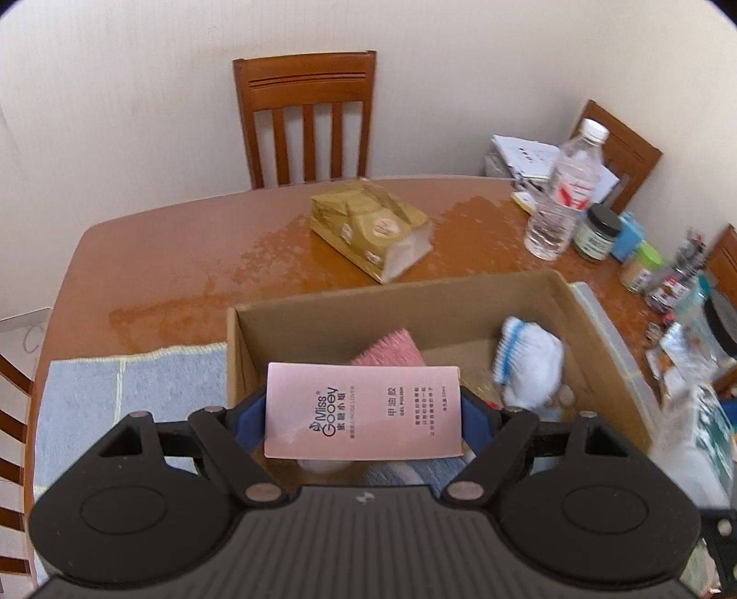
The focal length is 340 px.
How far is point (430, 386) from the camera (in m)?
0.127
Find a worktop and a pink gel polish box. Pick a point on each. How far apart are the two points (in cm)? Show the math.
Worktop: at (184, 240), depth ~ 42.4 cm
Pink gel polish box: at (364, 410), depth ~ 12.3 cm
Offset in the image plane ~ 28.3 cm
Depth offset = 42.4 - 12.3 = 30.1 cm
Distance = sqrt(offset in the image plane**2 + depth offset**2) = sqrt(28.3**2 + 30.1**2) = 41.3 cm
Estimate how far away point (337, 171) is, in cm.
100.7
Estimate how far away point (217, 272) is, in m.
0.395
